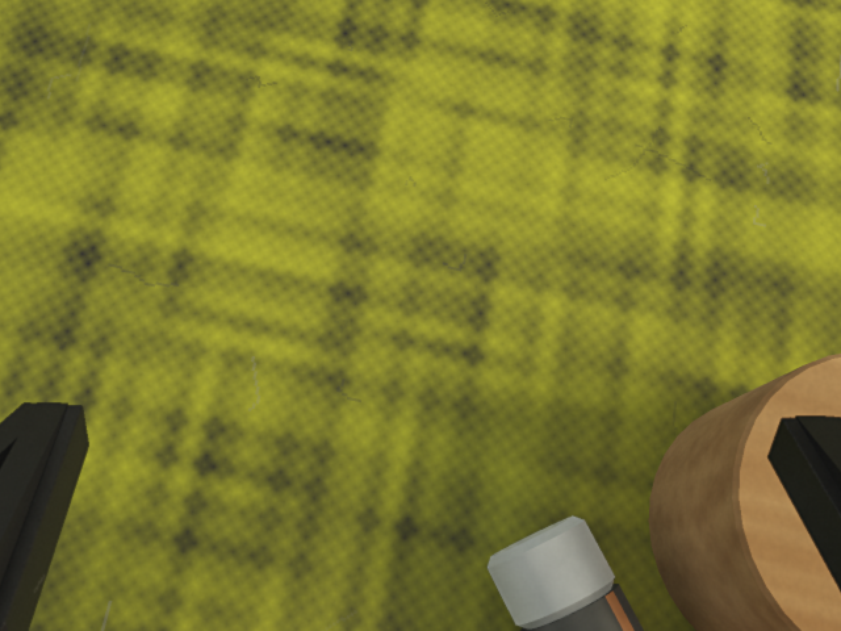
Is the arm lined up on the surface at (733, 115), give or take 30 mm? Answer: no
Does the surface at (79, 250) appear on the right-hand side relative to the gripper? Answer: no
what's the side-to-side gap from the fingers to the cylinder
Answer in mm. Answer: right by 35 mm
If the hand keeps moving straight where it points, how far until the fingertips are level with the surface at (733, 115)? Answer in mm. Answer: around 70 mm
